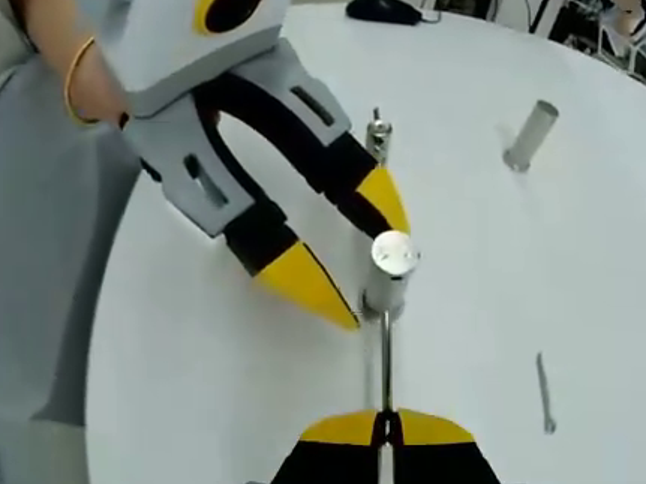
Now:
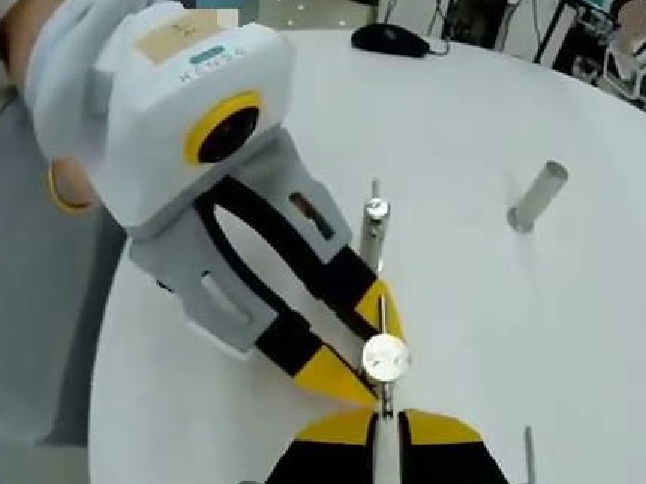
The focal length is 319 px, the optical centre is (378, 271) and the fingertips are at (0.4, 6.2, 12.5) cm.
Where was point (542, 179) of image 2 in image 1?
[535, 117]
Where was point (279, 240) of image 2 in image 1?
[278, 128]
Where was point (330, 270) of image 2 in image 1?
[331, 153]
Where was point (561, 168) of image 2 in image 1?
[552, 107]
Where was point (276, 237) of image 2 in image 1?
[275, 126]
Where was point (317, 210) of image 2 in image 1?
[317, 102]
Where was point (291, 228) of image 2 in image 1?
[291, 113]
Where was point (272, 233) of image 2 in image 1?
[270, 122]
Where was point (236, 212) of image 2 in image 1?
[236, 113]
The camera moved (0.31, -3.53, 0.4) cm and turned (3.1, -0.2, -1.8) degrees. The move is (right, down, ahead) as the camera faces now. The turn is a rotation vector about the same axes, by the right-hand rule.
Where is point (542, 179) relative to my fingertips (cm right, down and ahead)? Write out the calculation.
Match in image 1: (535, 117)
Lens distortion: too large to triangulate
Estimated depth ≈ 19.7 cm
Right of the camera ≈ 11.6 cm
Down from the camera ≈ -6.5 cm
From the fingertips = (right, down, depth) − fingertips = (11.6, -6.5, 19.7) − (0.4, 6.2, 12.5) = (11.2, -12.7, 7.2) cm
If I closed now, would that point be between the fingertips? no
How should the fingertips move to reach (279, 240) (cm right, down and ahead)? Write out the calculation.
Match in image 1: (278, 128)
Lens distortion: too large to triangulate
Estimated depth ≈ 13.8 cm
Right of the camera ≈ -4.5 cm
Down from the camera ≈ -1.4 cm
From the fingertips = (right, down, depth) − fingertips = (-4.5, -1.4, 13.8) − (0.4, 6.2, 12.5) = (-4.9, -7.6, 1.3) cm
If I closed now, would that point be between the fingertips? no
